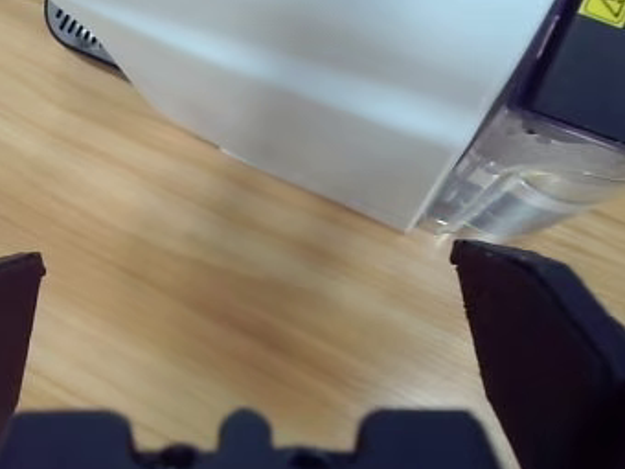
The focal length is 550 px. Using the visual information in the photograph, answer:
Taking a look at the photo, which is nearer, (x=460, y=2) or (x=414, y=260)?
(x=460, y=2)

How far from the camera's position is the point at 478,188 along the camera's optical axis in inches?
9.24

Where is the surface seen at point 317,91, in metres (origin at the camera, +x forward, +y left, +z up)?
(0.200, -0.001, 0.050)

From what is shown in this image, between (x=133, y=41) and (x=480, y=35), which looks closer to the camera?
(x=480, y=35)

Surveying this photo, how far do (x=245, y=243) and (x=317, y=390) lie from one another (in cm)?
9.8

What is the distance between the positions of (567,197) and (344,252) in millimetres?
138

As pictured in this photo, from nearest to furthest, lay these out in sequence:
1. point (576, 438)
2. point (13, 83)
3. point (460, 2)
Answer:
point (576, 438)
point (460, 2)
point (13, 83)

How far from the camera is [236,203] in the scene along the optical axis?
338mm

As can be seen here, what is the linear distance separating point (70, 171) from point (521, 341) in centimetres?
31.9

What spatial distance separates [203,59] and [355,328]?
0.571 ft

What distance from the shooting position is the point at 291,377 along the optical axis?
315mm

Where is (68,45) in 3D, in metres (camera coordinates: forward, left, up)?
(0.340, 0.154, 0.120)

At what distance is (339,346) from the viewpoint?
1.043 ft

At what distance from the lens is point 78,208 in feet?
1.12

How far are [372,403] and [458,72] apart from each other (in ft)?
0.68

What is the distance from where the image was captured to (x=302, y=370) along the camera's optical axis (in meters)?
0.32

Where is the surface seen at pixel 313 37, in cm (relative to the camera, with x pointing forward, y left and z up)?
(17.3, 0.0, 6.0)

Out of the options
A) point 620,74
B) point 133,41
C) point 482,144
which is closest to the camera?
point 620,74

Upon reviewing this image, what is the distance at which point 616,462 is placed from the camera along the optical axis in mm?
81

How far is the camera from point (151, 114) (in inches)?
13.83

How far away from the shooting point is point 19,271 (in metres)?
0.10

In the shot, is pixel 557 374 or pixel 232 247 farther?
pixel 232 247

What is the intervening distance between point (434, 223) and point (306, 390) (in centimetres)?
12.2
